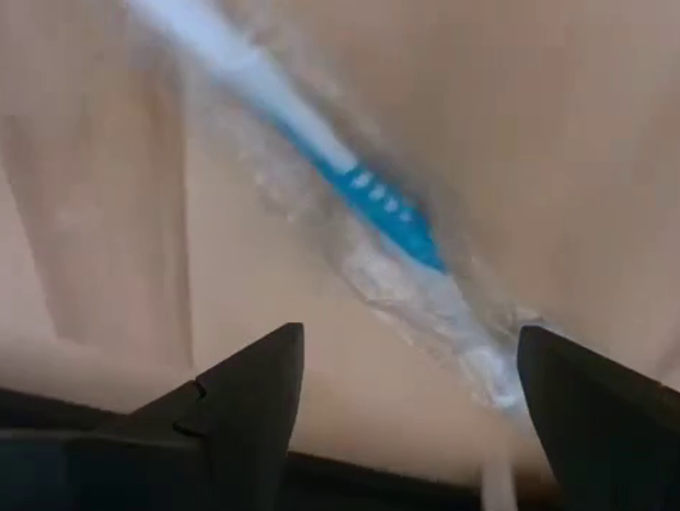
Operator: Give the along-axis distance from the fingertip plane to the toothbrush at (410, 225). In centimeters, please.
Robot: Roughly 0.9cm.
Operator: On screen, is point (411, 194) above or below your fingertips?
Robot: Above.
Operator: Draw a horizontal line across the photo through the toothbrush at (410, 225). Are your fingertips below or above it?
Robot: Below.
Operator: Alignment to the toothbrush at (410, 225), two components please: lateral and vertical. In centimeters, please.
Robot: Left by 0.3cm, then up by 2.6cm.
